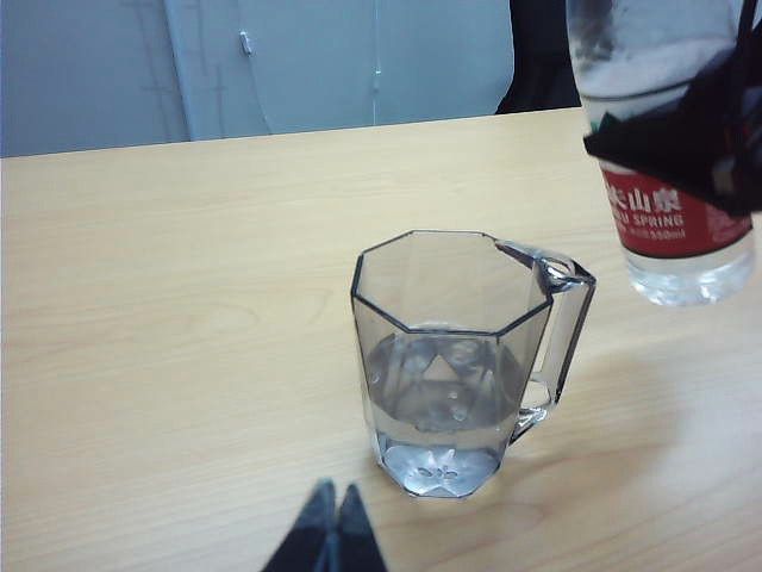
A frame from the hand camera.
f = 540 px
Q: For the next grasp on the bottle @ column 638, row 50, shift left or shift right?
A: Right.
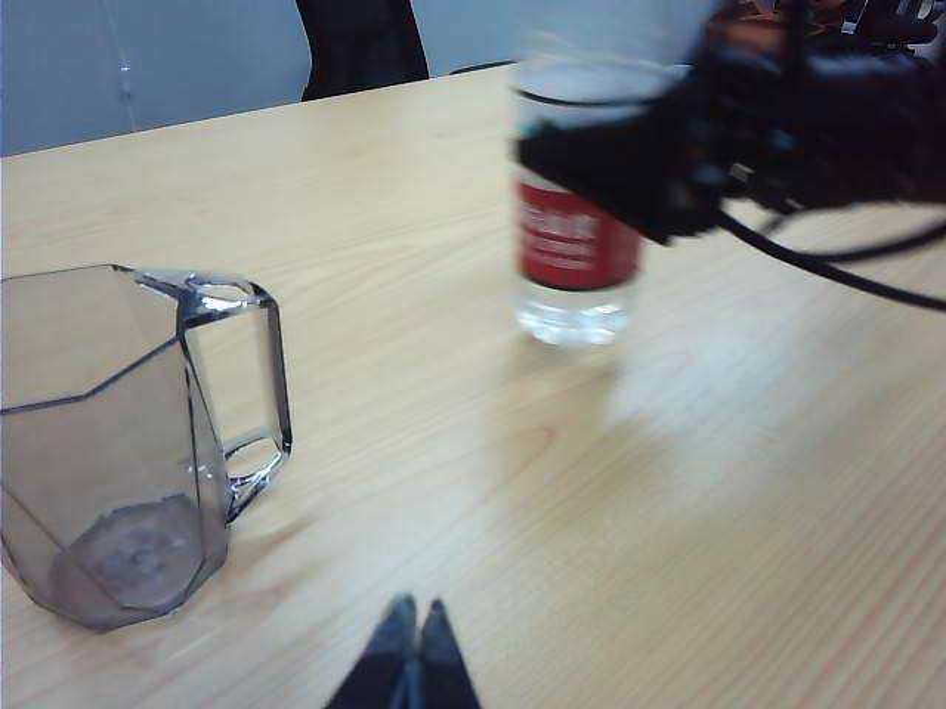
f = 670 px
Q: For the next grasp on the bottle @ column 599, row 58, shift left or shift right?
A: Right.
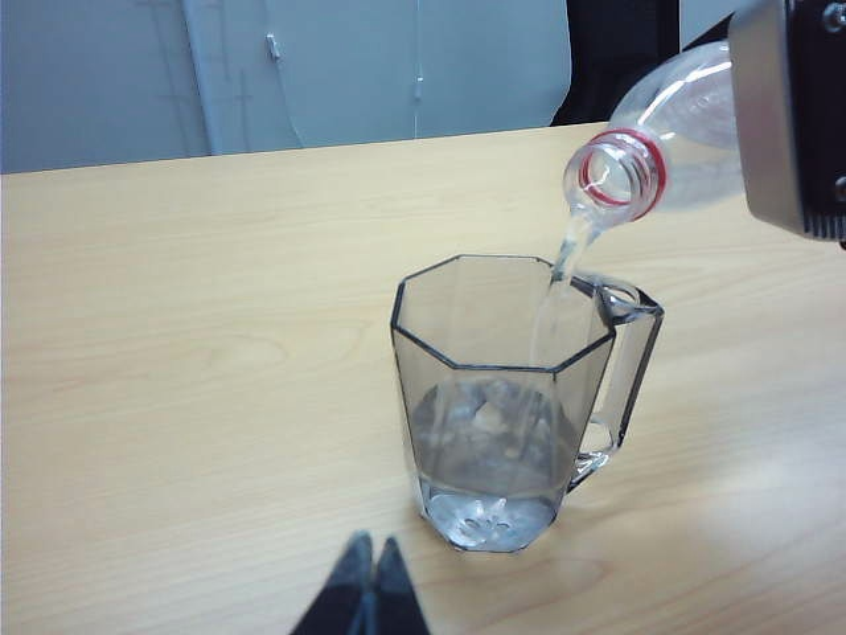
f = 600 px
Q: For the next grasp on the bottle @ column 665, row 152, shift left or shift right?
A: Right.
